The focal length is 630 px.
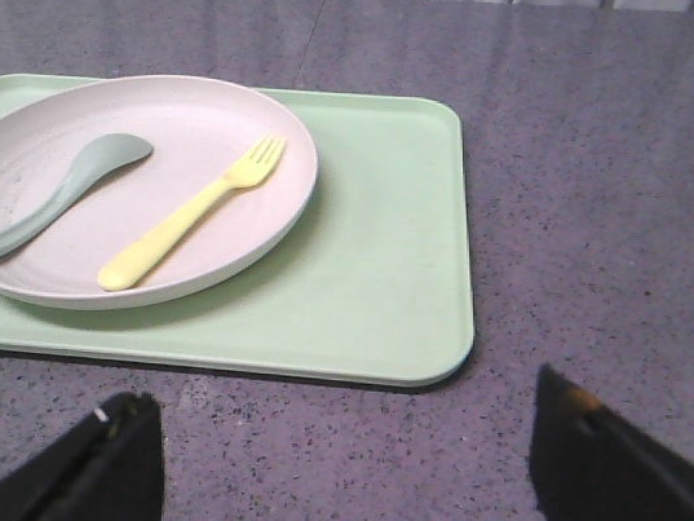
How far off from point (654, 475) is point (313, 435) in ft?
0.721

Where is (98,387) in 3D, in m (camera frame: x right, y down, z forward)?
(-0.119, 0.061, 0.304)

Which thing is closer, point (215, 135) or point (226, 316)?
point (226, 316)

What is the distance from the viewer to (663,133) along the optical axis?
482mm

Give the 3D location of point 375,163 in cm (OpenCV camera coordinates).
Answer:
(2.0, -6.7, 44.1)

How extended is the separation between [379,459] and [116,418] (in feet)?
0.649

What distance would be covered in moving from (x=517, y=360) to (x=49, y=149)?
1.086ft

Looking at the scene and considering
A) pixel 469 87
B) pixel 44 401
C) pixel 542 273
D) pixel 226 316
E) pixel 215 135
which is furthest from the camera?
pixel 469 87

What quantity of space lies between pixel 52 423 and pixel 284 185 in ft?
0.639

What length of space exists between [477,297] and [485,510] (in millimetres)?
121

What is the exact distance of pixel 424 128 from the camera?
475 millimetres

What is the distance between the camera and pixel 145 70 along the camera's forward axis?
544 millimetres

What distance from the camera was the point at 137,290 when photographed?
0.304 meters

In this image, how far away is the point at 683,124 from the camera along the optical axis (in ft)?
1.613

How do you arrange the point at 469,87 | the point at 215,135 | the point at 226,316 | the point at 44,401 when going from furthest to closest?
1. the point at 469,87
2. the point at 215,135
3. the point at 226,316
4. the point at 44,401

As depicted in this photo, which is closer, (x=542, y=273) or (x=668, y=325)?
(x=668, y=325)

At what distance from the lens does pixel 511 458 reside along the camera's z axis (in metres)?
0.282

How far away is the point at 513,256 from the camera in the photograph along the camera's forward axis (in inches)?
14.89

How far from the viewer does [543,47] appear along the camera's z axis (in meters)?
0.588

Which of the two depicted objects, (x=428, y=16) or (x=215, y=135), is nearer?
(x=215, y=135)

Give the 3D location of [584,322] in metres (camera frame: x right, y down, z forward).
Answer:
(0.125, 0.033, 0.342)

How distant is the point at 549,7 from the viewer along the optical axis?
2.156 feet
